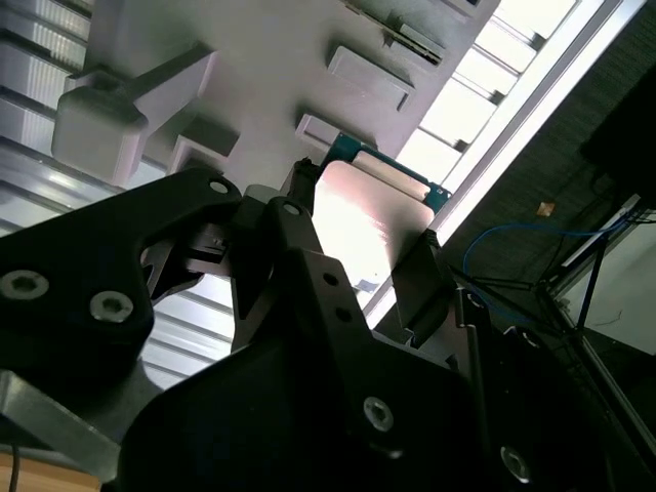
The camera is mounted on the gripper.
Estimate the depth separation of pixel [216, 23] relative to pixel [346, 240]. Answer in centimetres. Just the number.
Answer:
9.7
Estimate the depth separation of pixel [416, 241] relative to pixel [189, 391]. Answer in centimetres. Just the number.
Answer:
9.1
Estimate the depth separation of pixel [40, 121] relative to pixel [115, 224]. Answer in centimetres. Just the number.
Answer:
20.7
